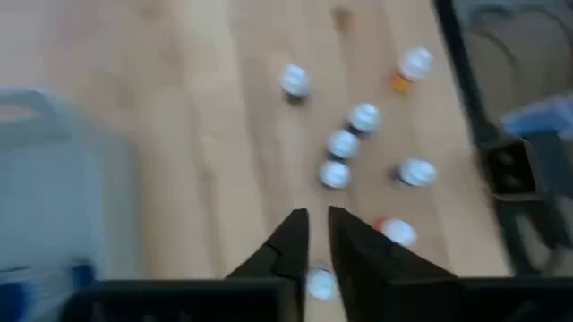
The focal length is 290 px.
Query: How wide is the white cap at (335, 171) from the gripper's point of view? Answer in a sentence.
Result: Width-wise, the white cap at (335, 171) comes in at 2.0 cm.
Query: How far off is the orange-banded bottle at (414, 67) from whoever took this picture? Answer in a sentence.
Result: From the viewpoint of this photo, the orange-banded bottle at (414, 67) is 20.9 cm away.
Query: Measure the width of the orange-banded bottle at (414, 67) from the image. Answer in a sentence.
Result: To grasp the orange-banded bottle at (414, 67), the gripper must open about 2.0 cm.
